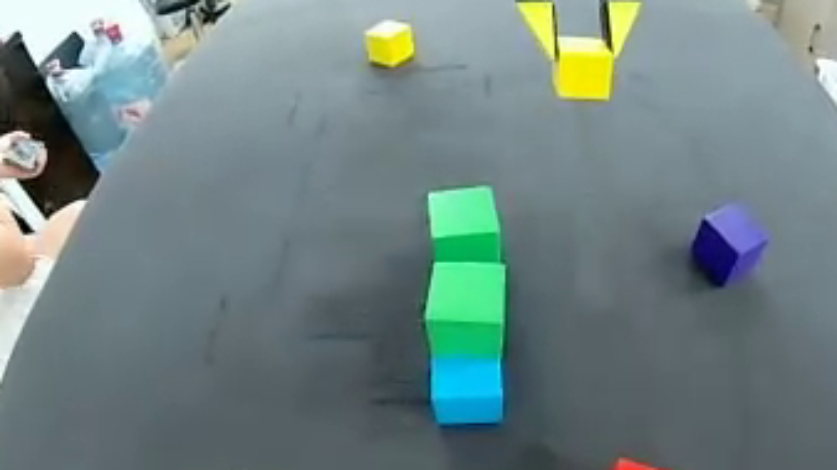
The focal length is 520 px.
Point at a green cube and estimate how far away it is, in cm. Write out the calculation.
Position in the image: (469, 288)
Endpoints: (464, 263), (464, 354)
Apparent span = 354 − 263 = 91 px
Actual span ≈ 3.8 cm
Distance from the camera = focal length × actual span / apparent span = 520 × 3.8 / 91 = 21.7 cm
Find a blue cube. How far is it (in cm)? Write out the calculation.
Position in the image: (469, 387)
Endpoints: (432, 390), (501, 390)
Apparent span = 501 − 432 = 69 px
Actual span ≈ 2.9 cm
Distance from the camera = focal length × actual span / apparent span = 520 × 2.9 / 69 = 21.9 cm
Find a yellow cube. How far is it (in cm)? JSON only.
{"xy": [392, 43], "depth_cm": 41.7}
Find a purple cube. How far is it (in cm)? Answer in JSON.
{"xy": [726, 251], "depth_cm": 25.1}
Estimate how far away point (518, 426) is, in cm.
23.6
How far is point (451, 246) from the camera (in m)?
0.232
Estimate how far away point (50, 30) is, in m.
1.560
